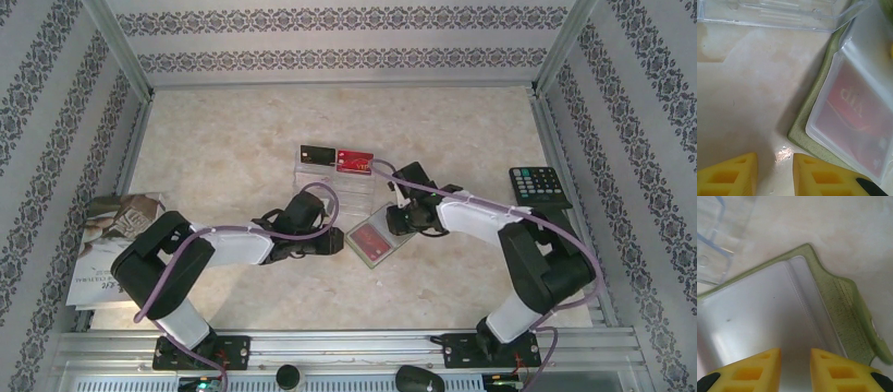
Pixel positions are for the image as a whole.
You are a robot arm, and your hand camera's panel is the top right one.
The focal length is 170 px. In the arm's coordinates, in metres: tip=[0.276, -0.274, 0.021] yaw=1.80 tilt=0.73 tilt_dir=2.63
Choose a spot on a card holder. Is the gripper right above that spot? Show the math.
Card holder: at (808, 124)
Spot straight below the gripper: (769, 157)
Offset right in the image: about 0.021 m
Offset up in the image: about 0.020 m
Image right, in the arm's axes = (cos(yaw), sin(yaw)) = (cos(1.80), sin(1.80)) = (-0.227, 0.974)
Image up, in the arm's axes = (-sin(yaw), cos(yaw)) = (-0.974, -0.227)
Move = offset right * image right + offset up * image up = 0.021 * (-0.227, 0.974) + 0.020 * (-0.974, -0.227) = (-0.024, 0.016) m
New position = tip + move = (0.276, -0.274) + (-0.024, 0.016) = (0.252, -0.258) m
Length of the move = sqrt((-0.024)^2 + 0.016^2) = 0.029 m
Lined up (within 0.02 m)? 0.029 >= 0.02, so no
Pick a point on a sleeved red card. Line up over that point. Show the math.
Sleeved red card: at (854, 120)
Spot straight below the gripper: (769, 157)
Offset right in the image: about 0.063 m
Offset up in the image: about 0.021 m
Image right, in the arm's axes = (cos(yaw), sin(yaw)) = (cos(1.80), sin(1.80)) = (-0.227, 0.974)
Image up, in the arm's axes = (-sin(yaw), cos(yaw)) = (-0.974, -0.227)
Move = offset right * image right + offset up * image up = 0.063 * (-0.227, 0.974) + 0.021 * (-0.974, -0.227) = (-0.035, 0.057) m
New position = tip + move = (0.276, -0.274) + (-0.035, 0.057) = (0.241, -0.217) m
Length of the move = sqrt((-0.035)^2 + 0.057^2) = 0.067 m
Lined up before the move (within 0.02 m)? 0.067 >= 0.02, so no
